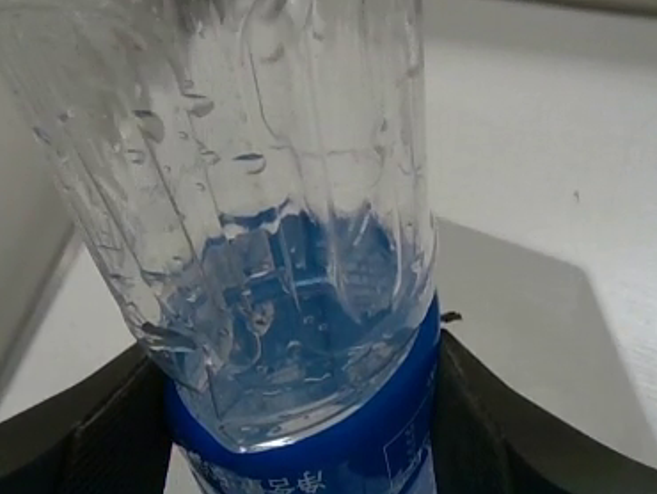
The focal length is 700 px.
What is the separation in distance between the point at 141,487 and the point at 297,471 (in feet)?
0.090

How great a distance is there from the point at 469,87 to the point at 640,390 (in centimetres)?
30.7

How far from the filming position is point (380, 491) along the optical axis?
0.406 feet

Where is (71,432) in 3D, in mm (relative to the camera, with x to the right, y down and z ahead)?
(-33, 24, 90)

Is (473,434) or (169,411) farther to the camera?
(169,411)

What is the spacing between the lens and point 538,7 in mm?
640

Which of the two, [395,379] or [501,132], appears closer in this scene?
[395,379]

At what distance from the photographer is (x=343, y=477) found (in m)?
0.116

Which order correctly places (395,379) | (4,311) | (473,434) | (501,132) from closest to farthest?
(473,434) → (395,379) → (501,132) → (4,311)

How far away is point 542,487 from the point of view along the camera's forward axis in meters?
0.069

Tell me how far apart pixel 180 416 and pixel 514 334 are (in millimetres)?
214

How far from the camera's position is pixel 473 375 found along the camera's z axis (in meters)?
0.114

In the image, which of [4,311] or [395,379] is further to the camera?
[4,311]

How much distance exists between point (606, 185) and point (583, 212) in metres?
0.028

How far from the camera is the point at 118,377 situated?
0.113m

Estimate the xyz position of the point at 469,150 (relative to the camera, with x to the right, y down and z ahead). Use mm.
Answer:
(127, -87, 625)

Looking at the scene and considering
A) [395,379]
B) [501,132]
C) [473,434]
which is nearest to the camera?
[473,434]

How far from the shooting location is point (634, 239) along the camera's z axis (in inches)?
21.06

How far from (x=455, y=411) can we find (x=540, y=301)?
0.648 ft

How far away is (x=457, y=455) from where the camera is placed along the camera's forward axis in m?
0.108

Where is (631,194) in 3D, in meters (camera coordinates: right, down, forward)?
(0.240, -0.041, 0.547)

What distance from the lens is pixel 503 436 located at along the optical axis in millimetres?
87

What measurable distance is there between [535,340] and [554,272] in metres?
0.035
